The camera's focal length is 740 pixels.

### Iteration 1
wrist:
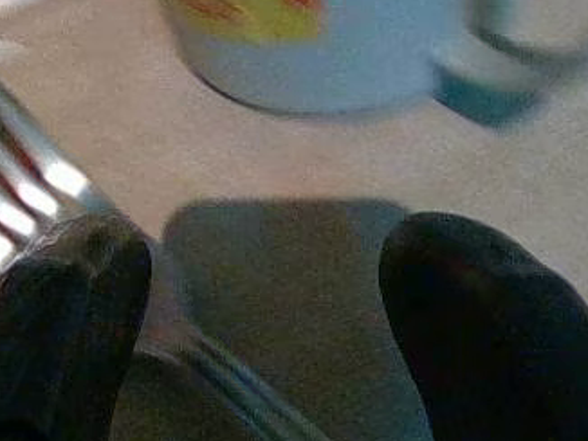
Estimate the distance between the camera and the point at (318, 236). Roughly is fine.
~146 millimeters

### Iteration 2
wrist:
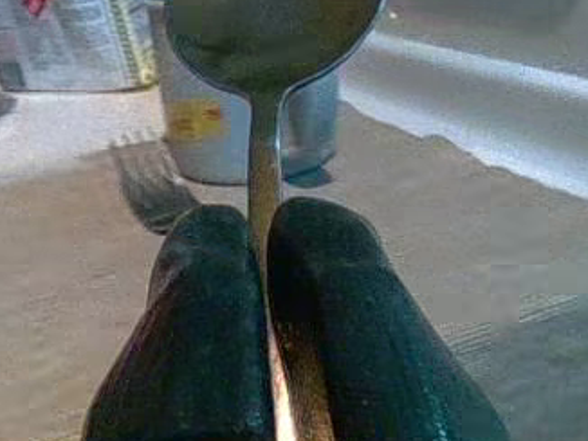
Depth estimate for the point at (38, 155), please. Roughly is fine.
~376 millimeters
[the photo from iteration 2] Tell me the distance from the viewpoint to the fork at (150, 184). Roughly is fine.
~317 millimeters
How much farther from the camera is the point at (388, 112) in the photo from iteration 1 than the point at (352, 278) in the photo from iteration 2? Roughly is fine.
85 millimeters
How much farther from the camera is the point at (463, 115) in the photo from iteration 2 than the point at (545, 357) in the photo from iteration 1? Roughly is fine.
266 millimeters
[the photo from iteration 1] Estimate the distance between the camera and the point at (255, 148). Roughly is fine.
~161 millimeters
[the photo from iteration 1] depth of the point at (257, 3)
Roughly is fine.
~130 millimeters
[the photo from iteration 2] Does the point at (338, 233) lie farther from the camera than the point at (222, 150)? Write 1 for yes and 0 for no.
0
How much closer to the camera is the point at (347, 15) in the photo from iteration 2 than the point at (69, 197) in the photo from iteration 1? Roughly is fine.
23 millimeters
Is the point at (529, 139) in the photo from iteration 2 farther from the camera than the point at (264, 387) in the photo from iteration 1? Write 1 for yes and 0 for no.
1
